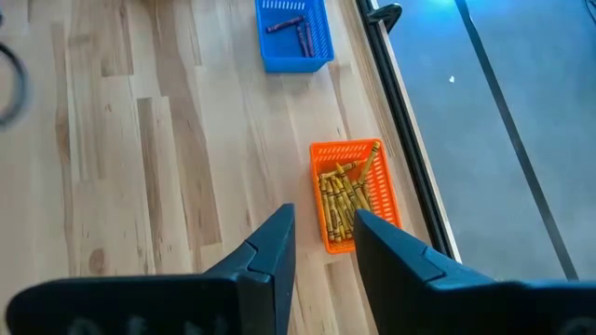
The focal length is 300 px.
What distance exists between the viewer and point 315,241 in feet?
1.46

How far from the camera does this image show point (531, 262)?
1.55 metres

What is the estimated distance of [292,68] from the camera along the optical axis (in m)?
0.49

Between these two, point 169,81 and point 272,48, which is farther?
point 272,48

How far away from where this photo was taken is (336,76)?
1.743 ft

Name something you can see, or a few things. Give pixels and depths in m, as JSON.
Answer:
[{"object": "orange basket", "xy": [354, 196], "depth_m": 0.460}, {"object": "blue basket", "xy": [293, 33], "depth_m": 0.535}]

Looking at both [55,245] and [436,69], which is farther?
[436,69]

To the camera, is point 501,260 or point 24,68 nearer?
point 24,68

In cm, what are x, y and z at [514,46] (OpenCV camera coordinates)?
(140.5, -80.5, 197.7)

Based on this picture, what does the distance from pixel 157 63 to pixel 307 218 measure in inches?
13.04

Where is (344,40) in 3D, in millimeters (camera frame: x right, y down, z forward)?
(77, -237, 556)

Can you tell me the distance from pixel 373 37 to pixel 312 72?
146mm

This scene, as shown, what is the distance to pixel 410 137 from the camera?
20.32 inches

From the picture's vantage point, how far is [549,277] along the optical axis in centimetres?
155.5

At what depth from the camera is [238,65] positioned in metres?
0.49

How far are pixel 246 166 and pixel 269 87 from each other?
13.9 centimetres

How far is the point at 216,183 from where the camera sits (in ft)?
1.43

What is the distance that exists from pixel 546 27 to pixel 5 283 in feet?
9.62
